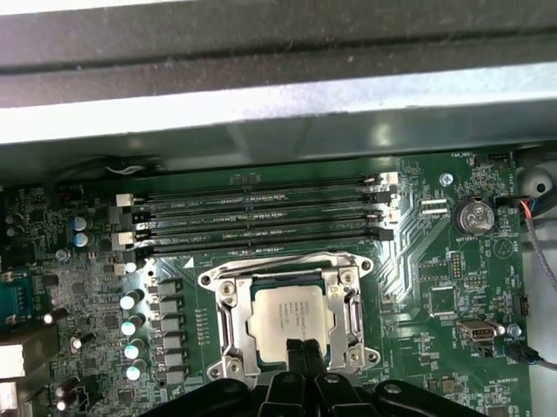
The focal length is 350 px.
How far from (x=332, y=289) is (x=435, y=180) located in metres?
0.09

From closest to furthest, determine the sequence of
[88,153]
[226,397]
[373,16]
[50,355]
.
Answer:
1. [373,16]
2. [226,397]
3. [88,153]
4. [50,355]

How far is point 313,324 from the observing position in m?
0.20

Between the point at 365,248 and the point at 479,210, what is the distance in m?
0.07

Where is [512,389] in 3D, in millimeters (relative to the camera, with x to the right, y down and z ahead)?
(144, 109, 210)

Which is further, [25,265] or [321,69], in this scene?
[25,265]

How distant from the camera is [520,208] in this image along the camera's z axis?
193 mm

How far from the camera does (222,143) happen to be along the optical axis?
0.15m

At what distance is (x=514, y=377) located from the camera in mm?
209

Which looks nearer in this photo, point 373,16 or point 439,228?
point 373,16

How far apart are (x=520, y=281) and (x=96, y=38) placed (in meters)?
0.24

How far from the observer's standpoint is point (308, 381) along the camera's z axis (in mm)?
110

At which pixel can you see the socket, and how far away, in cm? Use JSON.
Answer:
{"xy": [291, 314], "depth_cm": 19.6}

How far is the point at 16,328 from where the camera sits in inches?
7.56

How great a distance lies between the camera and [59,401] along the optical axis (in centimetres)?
19.0

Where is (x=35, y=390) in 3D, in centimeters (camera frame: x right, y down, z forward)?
(-13.4, 9.8, 18.9)

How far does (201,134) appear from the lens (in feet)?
0.44

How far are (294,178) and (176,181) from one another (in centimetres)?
6.9
